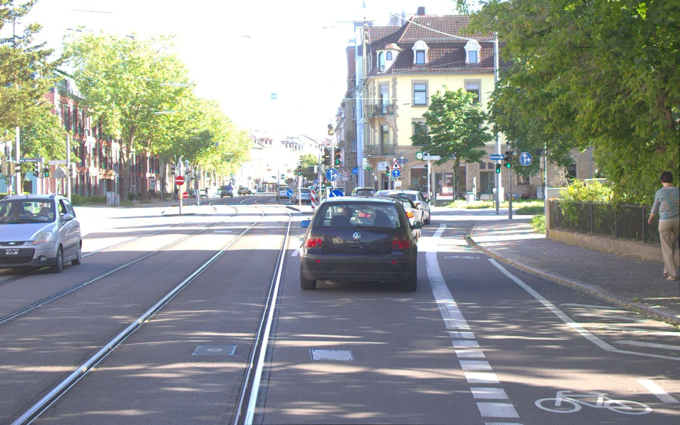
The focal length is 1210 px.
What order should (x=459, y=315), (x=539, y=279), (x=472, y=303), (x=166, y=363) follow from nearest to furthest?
(x=166, y=363), (x=459, y=315), (x=472, y=303), (x=539, y=279)

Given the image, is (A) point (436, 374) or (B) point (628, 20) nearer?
(A) point (436, 374)

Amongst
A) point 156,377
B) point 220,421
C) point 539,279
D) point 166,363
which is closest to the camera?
point 220,421

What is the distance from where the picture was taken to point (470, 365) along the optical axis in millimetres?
10539

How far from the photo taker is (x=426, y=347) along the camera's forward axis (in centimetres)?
1160

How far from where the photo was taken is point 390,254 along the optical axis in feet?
55.0

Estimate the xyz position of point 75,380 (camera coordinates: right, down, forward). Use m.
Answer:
(-2.11, 1.38, 9.80)

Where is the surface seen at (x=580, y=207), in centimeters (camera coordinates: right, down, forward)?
(615, -3, 3080)

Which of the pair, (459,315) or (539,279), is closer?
(459,315)

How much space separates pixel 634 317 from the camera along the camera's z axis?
1455 centimetres

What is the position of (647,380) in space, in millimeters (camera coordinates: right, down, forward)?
(2539, 1402, 9941)

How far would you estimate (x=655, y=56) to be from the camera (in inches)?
626

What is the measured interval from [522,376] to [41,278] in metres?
12.9

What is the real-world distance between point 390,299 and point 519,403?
775 centimetres

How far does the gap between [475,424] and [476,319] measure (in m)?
6.23

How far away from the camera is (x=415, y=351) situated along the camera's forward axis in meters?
11.5

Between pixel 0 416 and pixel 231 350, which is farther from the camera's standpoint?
pixel 231 350

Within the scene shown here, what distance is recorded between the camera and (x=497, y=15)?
21.4m

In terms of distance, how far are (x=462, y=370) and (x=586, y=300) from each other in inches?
270

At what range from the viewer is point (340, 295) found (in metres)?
17.0

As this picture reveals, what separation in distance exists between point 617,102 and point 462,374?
43.0 ft

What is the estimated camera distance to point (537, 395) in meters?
9.11

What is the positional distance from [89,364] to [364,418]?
11.1 ft
